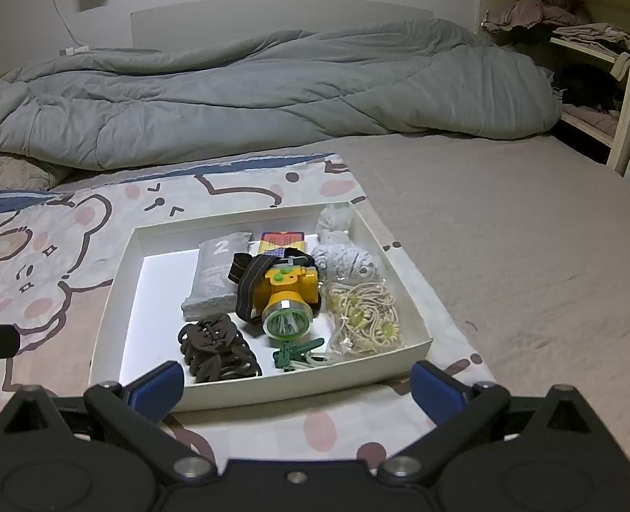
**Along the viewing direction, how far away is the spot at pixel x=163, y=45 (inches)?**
41.3

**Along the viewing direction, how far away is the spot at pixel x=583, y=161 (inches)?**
33.2

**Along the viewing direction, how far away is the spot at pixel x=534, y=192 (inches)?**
26.8

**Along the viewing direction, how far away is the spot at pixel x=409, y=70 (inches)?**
35.9

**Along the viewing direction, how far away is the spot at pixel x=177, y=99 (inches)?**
31.1

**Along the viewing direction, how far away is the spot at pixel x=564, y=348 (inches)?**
14.0

